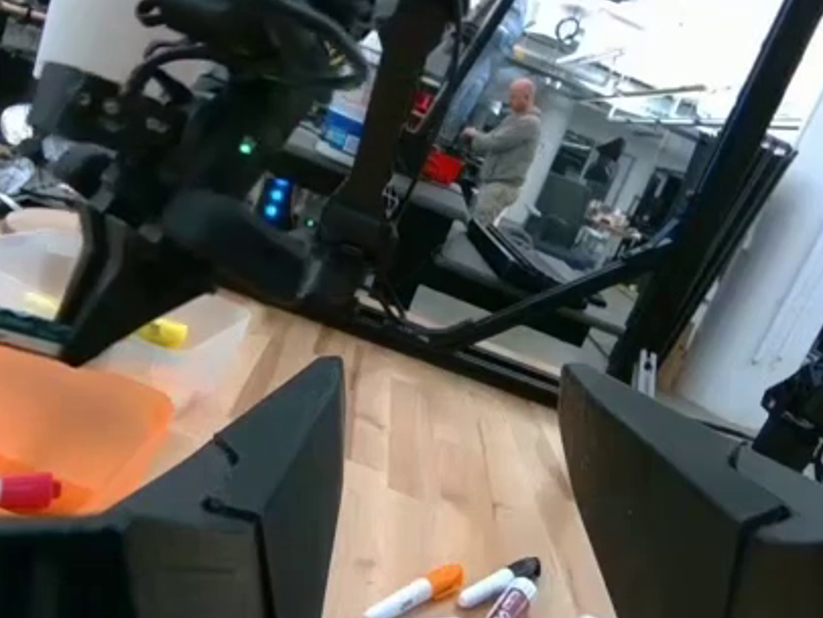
Which side of the red marker at (21, 492), left or right in the camera view, faces away from the white-capped orange marker at (437, 584)? left
Is the list [the white-capped orange marker at (437, 584), the red marker at (21, 492)] already sorted by image x from smallest to largest, with x growing rightward? no
